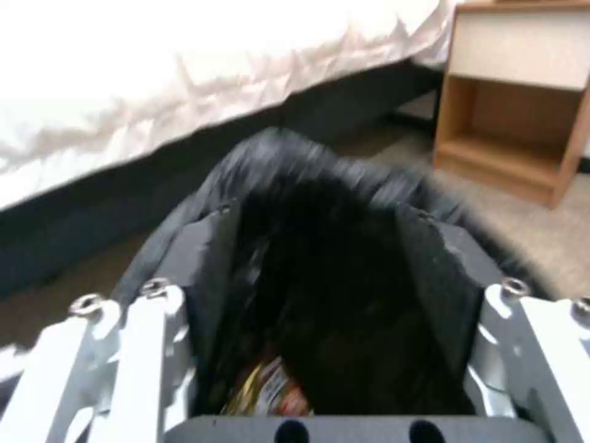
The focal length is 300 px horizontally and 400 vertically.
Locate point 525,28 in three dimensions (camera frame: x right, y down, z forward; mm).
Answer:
(674, -426, 868)

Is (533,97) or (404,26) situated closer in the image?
(404,26)

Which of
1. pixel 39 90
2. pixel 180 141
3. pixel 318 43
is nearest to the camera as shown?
pixel 39 90

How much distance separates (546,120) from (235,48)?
1.182 m

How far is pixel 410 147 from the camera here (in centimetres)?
133.9

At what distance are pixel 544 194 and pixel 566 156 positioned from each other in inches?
3.96

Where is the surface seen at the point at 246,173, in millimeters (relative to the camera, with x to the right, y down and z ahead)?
(-26, -20, 162)

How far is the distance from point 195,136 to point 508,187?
3.378 ft

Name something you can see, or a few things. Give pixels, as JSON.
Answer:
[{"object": "wrapper", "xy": [270, 391]}]

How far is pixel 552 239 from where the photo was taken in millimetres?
831

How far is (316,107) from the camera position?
787 mm

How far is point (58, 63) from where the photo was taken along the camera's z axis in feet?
1.317

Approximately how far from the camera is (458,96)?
1.146 m

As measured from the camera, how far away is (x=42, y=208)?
45.0 centimetres

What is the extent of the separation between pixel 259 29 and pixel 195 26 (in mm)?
128

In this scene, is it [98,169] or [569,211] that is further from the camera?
[569,211]

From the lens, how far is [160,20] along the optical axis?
46.6 cm

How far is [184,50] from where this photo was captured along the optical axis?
49.5 centimetres
